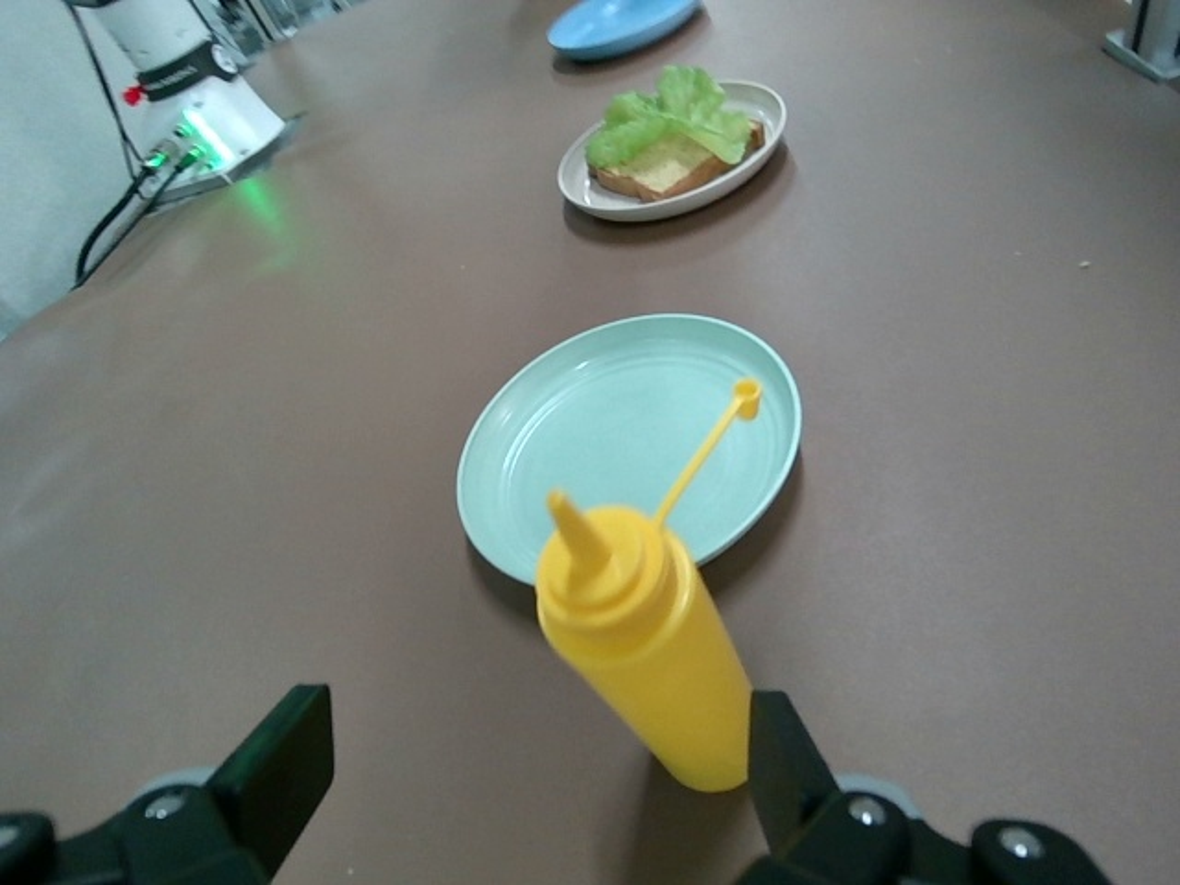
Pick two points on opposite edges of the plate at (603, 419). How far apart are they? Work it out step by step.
Physical size ≈ 19.6 cm
Edges: (460, 466), (800, 422)
Size in the image = sqrt((800 - 460)^2 + (466 - 422)^2) = 343 px
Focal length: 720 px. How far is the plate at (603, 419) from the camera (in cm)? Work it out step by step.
Distance from the camera = focal length * physical size / size in the image = 720 * 19.6 / 343 = 41.1 cm
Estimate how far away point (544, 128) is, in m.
0.772
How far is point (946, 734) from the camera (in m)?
0.272
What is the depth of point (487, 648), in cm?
36.5
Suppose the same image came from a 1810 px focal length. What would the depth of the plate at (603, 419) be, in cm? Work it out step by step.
Distance from the camera = focal length * physical size / size in the image = 1810 * 19.6 / 343 = 103.4 cm
